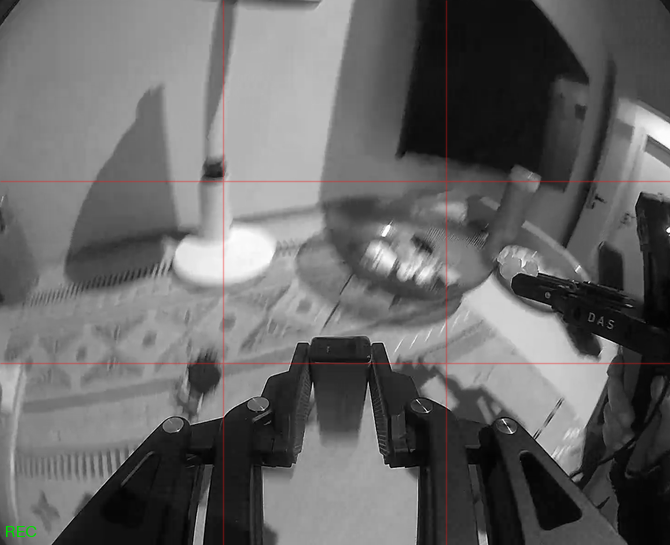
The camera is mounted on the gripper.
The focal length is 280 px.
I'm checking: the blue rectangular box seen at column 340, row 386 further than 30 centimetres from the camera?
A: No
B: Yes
A: No
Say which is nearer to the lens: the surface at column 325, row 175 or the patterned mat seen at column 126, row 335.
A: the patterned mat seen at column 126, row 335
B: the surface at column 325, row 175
A: the patterned mat seen at column 126, row 335
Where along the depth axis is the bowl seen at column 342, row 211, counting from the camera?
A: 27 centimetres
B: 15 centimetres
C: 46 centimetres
C: 46 centimetres
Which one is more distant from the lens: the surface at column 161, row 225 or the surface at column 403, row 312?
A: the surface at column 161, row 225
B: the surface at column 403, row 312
A: the surface at column 161, row 225
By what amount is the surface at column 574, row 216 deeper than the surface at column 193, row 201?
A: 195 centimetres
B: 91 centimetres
B: 91 centimetres
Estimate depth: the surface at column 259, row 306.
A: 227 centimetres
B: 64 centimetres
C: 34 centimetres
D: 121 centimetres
C: 34 centimetres
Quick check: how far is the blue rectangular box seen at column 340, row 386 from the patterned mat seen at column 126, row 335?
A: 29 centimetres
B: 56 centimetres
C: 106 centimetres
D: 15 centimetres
A: 29 centimetres
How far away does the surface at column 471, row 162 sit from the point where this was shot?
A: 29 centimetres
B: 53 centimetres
B: 53 centimetres
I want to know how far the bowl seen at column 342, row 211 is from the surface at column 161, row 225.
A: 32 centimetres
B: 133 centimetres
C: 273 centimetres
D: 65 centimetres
A: 32 centimetres
